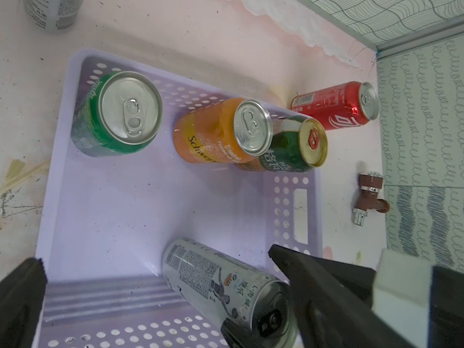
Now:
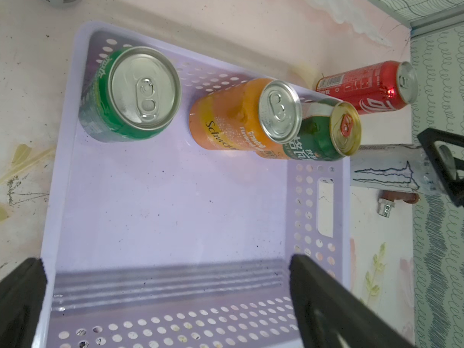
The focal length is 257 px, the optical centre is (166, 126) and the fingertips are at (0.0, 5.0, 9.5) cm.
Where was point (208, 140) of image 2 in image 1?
[190, 153]
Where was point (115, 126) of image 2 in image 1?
[104, 141]
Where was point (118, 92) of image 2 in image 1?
[107, 111]
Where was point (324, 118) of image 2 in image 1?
[294, 133]
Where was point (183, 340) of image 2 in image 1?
[169, 345]
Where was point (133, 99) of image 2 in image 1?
[121, 117]
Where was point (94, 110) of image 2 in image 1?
[85, 127]
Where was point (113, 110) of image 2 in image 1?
[102, 127]
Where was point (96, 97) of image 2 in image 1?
[87, 115]
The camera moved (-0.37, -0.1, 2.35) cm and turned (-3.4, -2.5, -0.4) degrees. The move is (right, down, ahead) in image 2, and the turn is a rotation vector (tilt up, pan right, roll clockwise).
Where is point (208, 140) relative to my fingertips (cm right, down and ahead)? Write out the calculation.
Same point in image 1: (190, 153)
Lens distortion: small
Corrected for the turn = (190, 153) rotated by (3.4, 2.5, 0.4) degrees = (201, 138)
Shift in x = 201 − 208 = -7 px, too small to triangulate
Depth by eye ≈ 29.0 cm
Right of the camera ≈ 4.8 cm
Down from the camera ≈ 1.4 cm
Offset = (right, down, depth) − fingertips = (4.8, 1.4, 29.0) − (0.0, 5.0, 9.5) = (4.8, -3.6, 19.5) cm
Between the fingers? no
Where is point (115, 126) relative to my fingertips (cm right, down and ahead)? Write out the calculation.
Same point in image 1: (104, 141)
Lens distortion: small
Corrected for the turn = (104, 141) rotated by (3.4, 2.5, 0.4) degrees = (116, 125)
Shift in x = 116 − 115 = 1 px, too small to triangulate
Depth by eye ≈ 17.7 cm
Right of the camera = (x − centre x) × depth ÷ focal length = (115 − 166) × 17.7 ÷ 257 = -3.5 cm
Down from the camera = (y − centre y) × depth ÷ focal length = (126 − 126) × 17.7 ÷ 257 = 0.0 cm
Offset = (right, down, depth) − fingertips = (-3.5, 0.0, 17.7) − (0.0, 5.0, 9.5) = (-3.5, -5.0, 8.2) cm
Between the fingers? no
